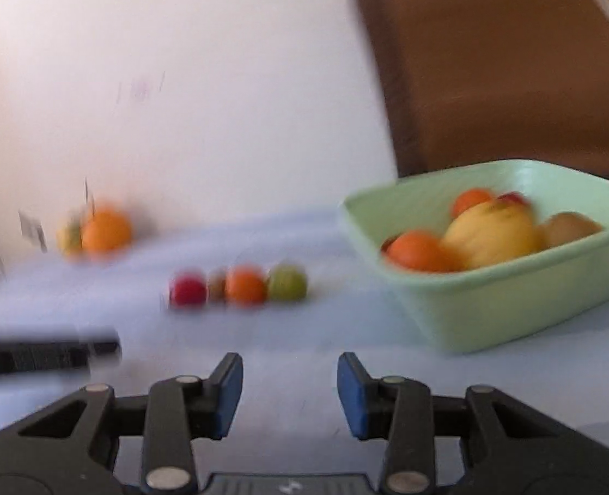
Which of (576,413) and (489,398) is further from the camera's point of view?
(576,413)

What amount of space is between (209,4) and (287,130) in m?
0.202

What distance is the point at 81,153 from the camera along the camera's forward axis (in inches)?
23.29

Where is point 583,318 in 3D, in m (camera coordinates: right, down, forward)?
(0.157, 0.038, 0.187)

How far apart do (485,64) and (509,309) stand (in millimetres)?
346

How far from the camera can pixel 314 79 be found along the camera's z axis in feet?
1.541

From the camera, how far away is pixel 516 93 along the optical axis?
399 mm

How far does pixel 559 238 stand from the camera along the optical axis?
167 millimetres

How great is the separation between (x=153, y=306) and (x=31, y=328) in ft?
0.509

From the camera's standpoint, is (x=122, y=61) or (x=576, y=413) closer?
(x=576, y=413)

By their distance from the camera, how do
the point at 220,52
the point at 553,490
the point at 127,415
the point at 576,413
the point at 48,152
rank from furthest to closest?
the point at 48,152, the point at 220,52, the point at 576,413, the point at 127,415, the point at 553,490

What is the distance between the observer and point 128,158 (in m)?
0.575

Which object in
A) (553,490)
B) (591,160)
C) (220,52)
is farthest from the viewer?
(220,52)

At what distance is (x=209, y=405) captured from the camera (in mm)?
91

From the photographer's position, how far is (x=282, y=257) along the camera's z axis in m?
0.377

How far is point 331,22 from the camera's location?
434 millimetres

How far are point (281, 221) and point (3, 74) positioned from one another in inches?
24.01

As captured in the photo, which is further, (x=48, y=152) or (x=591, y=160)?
(x=48, y=152)

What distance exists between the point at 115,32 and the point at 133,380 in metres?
0.505

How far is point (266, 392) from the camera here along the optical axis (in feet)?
0.663

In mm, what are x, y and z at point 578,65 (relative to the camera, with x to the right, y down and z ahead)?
(323, -217, 362)

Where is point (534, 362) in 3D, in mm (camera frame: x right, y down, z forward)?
(114, 55, 172)

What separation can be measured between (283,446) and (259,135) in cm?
42.6
